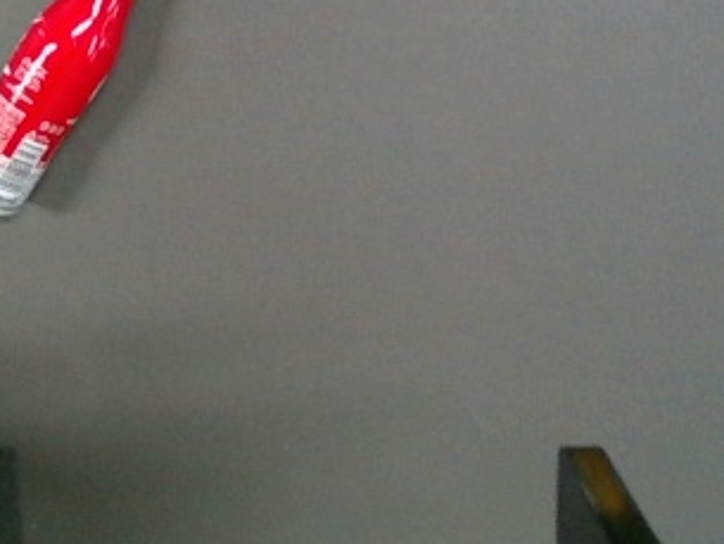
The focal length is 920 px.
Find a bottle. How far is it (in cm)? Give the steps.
Position in the image: (65, 55)
Edges: (20, 45), (96, 94)
Apparent span = √((96 − 20)² + (94 − 45)²) = 90 px
True span ≈ 5.1 cm
Depth = focal length × true span ÷ apparent span = 920 × 5.1 ÷ 90 = 52.1 cm
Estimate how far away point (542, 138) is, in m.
0.579
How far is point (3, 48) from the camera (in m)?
0.569
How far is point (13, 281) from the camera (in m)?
0.590
